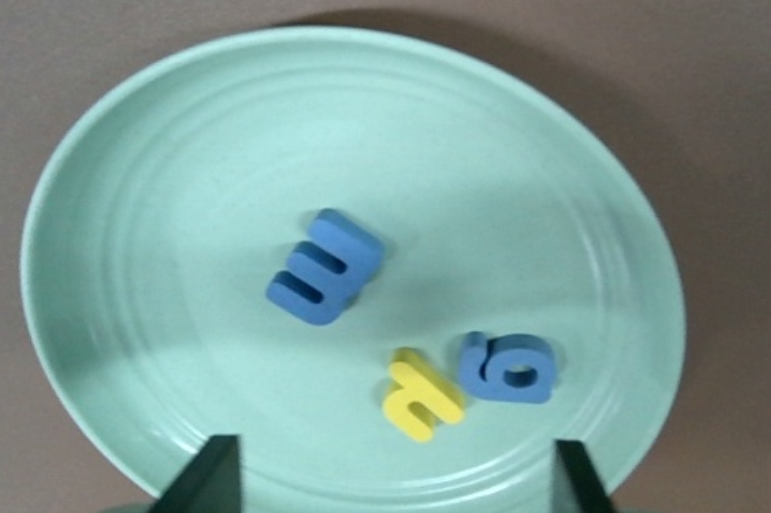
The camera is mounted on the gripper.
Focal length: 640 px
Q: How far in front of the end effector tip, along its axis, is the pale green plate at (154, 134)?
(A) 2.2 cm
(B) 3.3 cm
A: (A) 2.2 cm
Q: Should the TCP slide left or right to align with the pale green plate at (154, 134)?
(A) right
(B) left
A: (B) left
